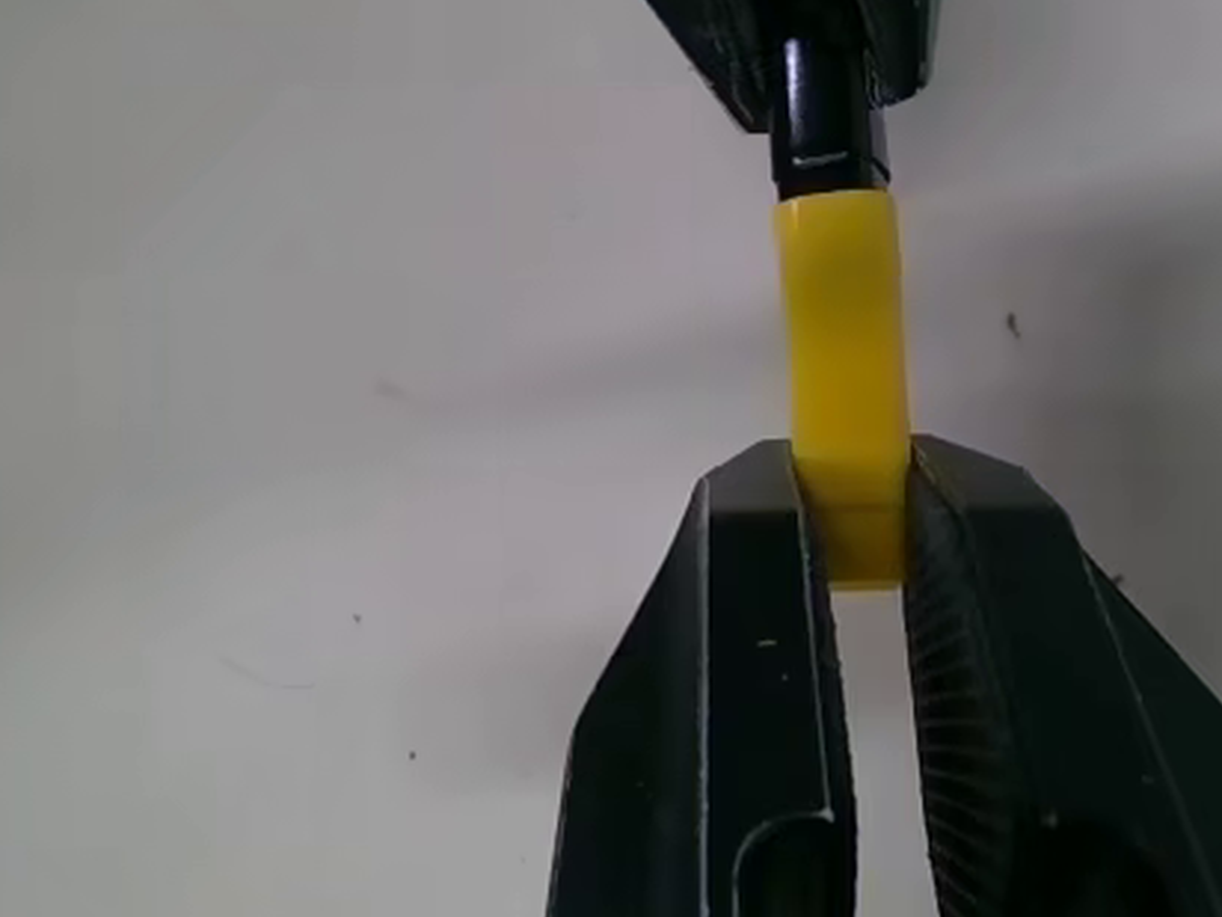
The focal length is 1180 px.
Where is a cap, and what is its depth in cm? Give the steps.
Pixel: (840, 375)
Endpoints: (834, 193), (864, 590)
Size in the image = √((864 - 834)² + (590 - 193)²) = 398 px
Real size ≈ 3.2 cm
Depth = focal length · real size / size in the image = 1180 · 3.2 / 398 = 9.5 cm
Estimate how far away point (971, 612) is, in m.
0.070
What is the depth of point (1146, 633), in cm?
6.9
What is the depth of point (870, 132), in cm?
9.6
